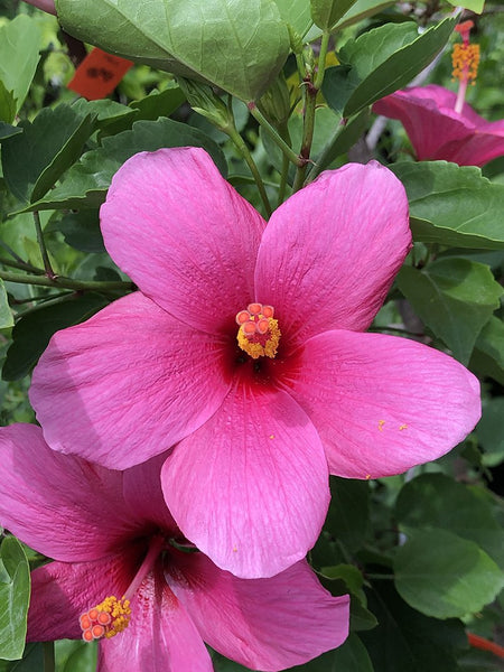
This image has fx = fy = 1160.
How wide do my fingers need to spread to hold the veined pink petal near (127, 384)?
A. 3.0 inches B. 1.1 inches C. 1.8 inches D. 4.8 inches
C. 1.8 inches
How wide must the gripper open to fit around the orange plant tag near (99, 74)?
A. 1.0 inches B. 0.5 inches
A. 1.0 inches
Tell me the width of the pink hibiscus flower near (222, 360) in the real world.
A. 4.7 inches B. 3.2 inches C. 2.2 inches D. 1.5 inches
A. 4.7 inches
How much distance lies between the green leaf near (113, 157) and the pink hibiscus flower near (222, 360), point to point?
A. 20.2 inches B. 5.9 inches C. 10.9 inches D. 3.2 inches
D. 3.2 inches
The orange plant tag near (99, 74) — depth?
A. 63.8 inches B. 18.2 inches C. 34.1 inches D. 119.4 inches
B. 18.2 inches
